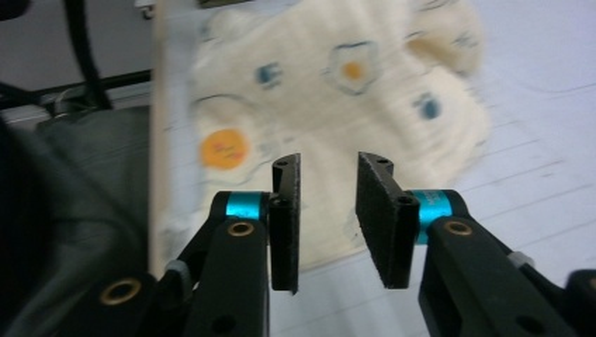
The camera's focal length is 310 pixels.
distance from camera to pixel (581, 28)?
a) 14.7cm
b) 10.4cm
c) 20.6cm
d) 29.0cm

d

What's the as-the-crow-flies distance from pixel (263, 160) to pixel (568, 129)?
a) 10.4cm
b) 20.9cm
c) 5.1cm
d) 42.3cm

b

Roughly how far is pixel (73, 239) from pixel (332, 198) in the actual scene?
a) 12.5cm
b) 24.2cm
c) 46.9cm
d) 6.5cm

b

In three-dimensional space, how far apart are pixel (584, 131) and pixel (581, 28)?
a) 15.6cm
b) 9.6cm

a

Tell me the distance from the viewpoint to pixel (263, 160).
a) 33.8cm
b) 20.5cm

b

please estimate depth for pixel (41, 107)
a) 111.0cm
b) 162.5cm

a

